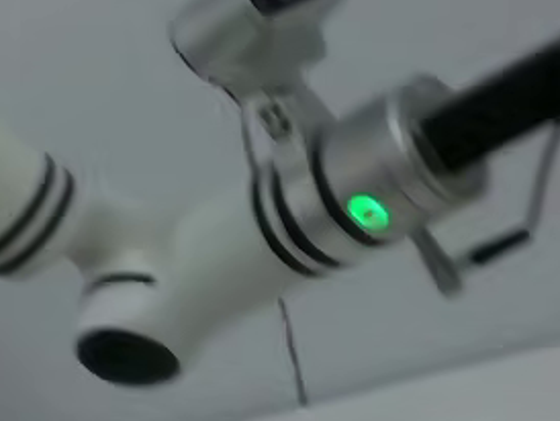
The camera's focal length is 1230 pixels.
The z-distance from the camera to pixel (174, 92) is 85.6 cm.
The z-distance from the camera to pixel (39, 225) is 56.2 cm.
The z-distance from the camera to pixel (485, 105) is 49.0 cm.
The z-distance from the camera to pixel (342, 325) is 90.0 cm.
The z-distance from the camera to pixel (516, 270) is 91.0 cm.
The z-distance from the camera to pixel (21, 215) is 55.5 cm.
